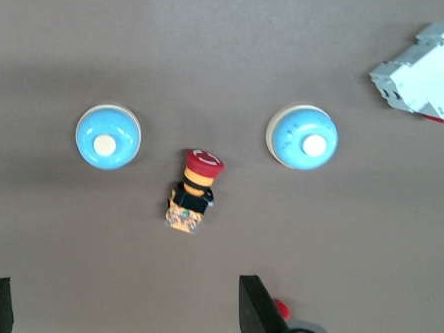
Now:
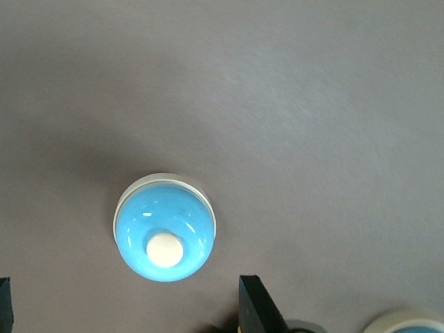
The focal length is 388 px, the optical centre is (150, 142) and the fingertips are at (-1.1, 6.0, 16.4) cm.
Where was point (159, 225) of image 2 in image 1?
[96, 133]
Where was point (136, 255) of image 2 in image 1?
[93, 156]
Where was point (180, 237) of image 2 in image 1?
[110, 134]
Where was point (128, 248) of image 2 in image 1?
[86, 154]
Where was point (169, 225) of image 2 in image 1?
[101, 131]
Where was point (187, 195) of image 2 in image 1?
[108, 110]
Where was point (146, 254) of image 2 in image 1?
[97, 152]
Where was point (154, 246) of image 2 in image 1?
[98, 145]
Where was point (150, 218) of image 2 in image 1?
[91, 132]
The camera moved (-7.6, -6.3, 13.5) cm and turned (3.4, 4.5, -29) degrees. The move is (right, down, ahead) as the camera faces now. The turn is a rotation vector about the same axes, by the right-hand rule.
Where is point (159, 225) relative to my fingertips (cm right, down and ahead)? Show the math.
In image 1: (96, 133)
Lens distortion: small
Corrected for the turn = (96, 133) rotated by (-3.4, -4.5, 29) degrees = (72, 122)
Disparity in y = 122 - 225 = -103 px
Pixels from centre = 122 - 142 = -20 px
Depth = (focal length * move down - pixels from centre * move ahead) / disparity = (388 * (-6.3) - (-20) * 13.5) / (-103) = (-2444.4 - (-270)) / (-103) = -2174.4 / (-103) = 21.1 cm
Right of the camera = (x - centre x) * depth / focal length = (159 - 150) * 21.1 / 388 = 0.5 cm
Down from the camera = (y - centre y) * depth / focal length = (225 - 142) * 21.1 / 388 = 4.5 cm
Offset = (right, down, depth) - fingertips = (0.5, 4.5, 21.1) - (-1.1, 6.0, 16.4) = (1.6, -1.5, 4.7) cm
Between the fingers? no
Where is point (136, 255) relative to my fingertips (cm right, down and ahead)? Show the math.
In image 1: (93, 156)
Lens distortion: small
Corrected for the turn = (93, 156) rotated by (-3.4, -4.5, 29) degrees = (57, 141)
Disparity in y = 141 - 255 = -114 px
Pixels from centre = 141 - 142 = -1 px
Depth = (focal length * move down - pixels from centre * move ahead) / disparity = (388 * (-6.3) - (-1) * 13.5) / (-114) = (-2444.4 - (-13.5)) / (-114) = -2430.9 / (-114) = 21.3 cm
Right of the camera = (x - centre x) * depth / focal length = (136 - 150) * 21.3 / 388 = -0.8 cm
Down from the camera = (y - centre y) * depth / focal length = (255 - 142) * 21.3 / 388 = 6.2 cm
Offset = (right, down, depth) - fingertips = (-0.8, 6.2, 21.3) - (-1.1, 6.0, 16.4) = (0.3, 0.2, 4.9) cm
Between the fingers? no
